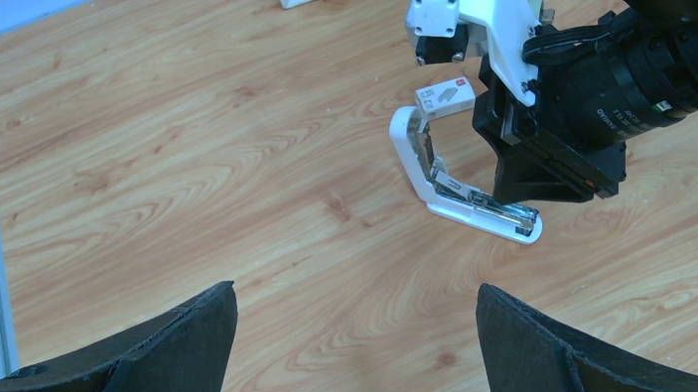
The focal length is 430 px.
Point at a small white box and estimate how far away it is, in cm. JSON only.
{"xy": [446, 98], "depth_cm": 43.1}
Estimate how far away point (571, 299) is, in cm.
36.7
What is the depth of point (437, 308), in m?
0.373
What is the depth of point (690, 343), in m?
0.346
